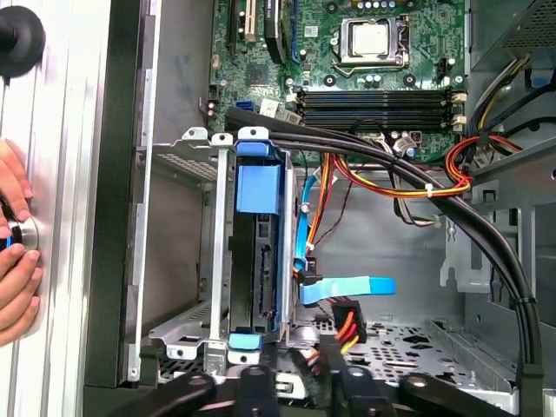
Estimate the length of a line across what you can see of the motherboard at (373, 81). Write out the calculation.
True size ≈ 24.4 cm
Edge pixels: (210, 81), (464, 81)
Size in the image = 464 - 210 = 254 px
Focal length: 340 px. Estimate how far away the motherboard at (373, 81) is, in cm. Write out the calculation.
Depth = focal length × true size / size in the image = 340 × 24.4 / 254 = 32.7 cm
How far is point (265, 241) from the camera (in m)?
0.19
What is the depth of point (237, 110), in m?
0.28
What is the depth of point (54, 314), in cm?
37.2
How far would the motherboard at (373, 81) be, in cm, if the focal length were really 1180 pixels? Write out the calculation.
Depth = focal length × true size / size in the image = 1180 × 24.4 / 254 = 113.4 cm
